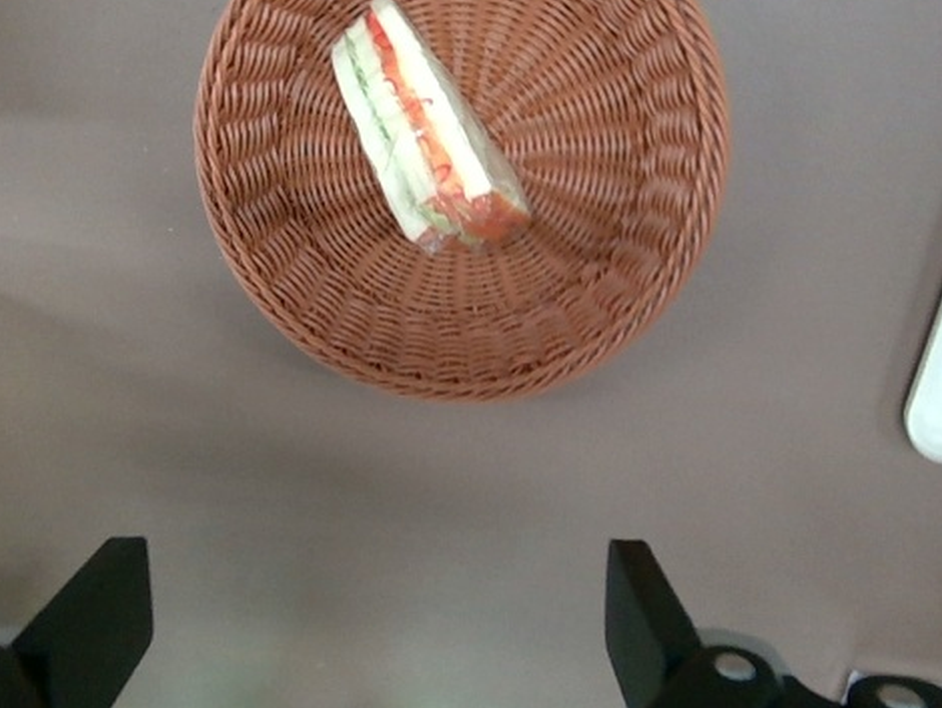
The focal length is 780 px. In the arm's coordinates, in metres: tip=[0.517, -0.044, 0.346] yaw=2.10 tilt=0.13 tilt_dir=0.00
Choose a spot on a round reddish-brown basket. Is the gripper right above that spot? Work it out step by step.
Round reddish-brown basket: at (598, 271)
Going straight down, the gripper lands at: (453, 239)
Gap right in the image ≈ 0.089 m
Gap up in the image ≈ -0.020 m
Image right, in the arm's axes = (cos(yaw), sin(yaw)) = (cos(2.10), sin(2.10)) = (-0.505, 0.863)
Image up, in the arm's axes = (-sin(yaw), cos(yaw)) = (-0.863, -0.505)
Move = gap right × image right + gap up × image up = 0.089 × (-0.505, 0.863) + (-0.020) × (-0.863, -0.505) = (-0.028, 0.087) m
New position = tip + move = (0.517, -0.044) + (-0.028, 0.087) = (0.489, 0.043) m
Distance to move = √((-0.028)² + 0.087²) = 0.091 m
Lined up (within 0.02 m)? 0.091 ≥ 0.02, so no
